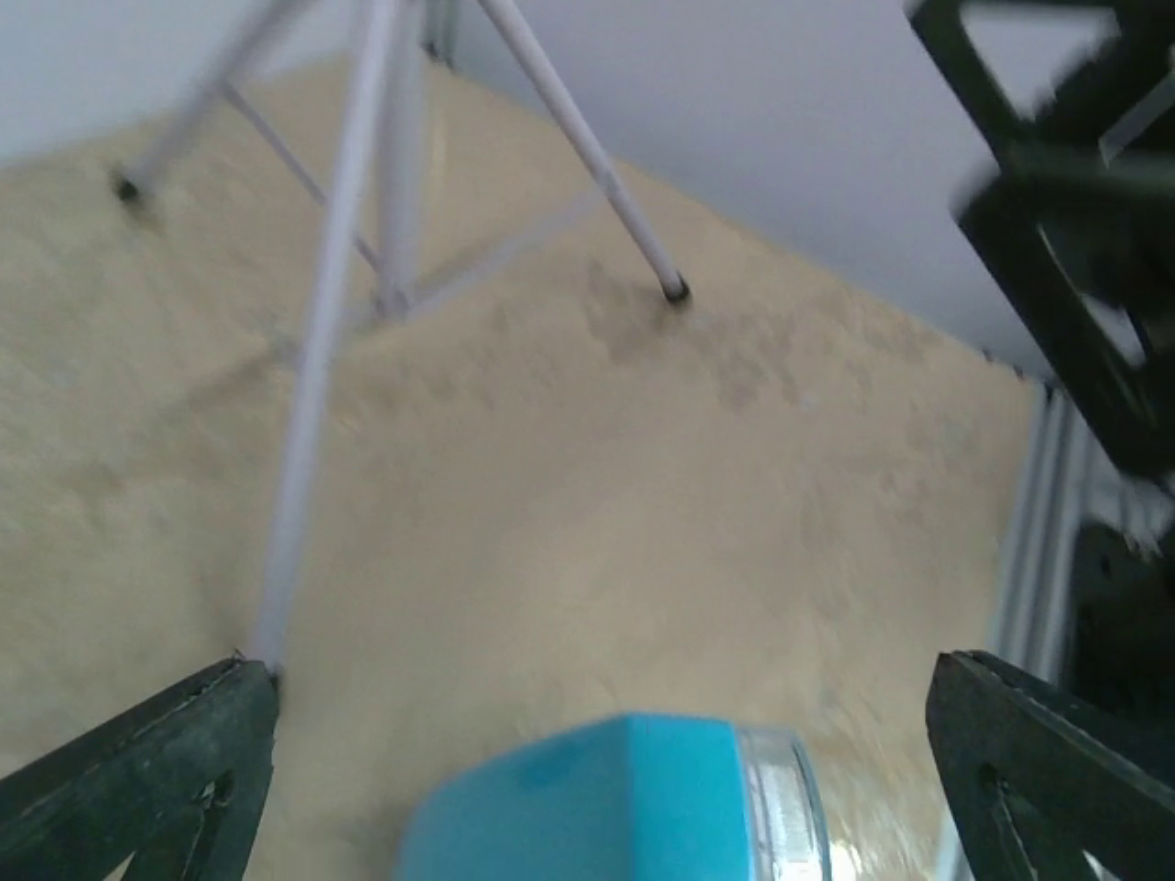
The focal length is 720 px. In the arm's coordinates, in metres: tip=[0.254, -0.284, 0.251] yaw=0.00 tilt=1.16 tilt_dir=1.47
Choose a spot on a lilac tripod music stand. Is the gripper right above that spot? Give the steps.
Lilac tripod music stand: at (333, 312)
Going straight down, the gripper lands: below the picture
Error right in the picture ≈ -0.081 m
Error up in the picture ≈ 0.182 m
Picture right, in the arm's axes = (cos(yaw), sin(yaw)) = (cos(0.00), sin(0.00)) = (1.000, 0.000)
Picture up, in the arm's axes = (-sin(yaw), cos(yaw)) = (0.000, 1.000)
Move = error right × picture right + error up × picture up = -0.081 × (1.000, 0.000) + 0.182 × (0.000, 1.000) = (-0.081, 0.182) m
New position = tip + move = (0.254, -0.284) + (-0.081, 0.182) = (0.173, -0.102) m
Length of the move = √((-0.081)² + 0.182²) = 0.199 m
Lined up (within 0.02 m)? 0.199 ≥ 0.02, so no
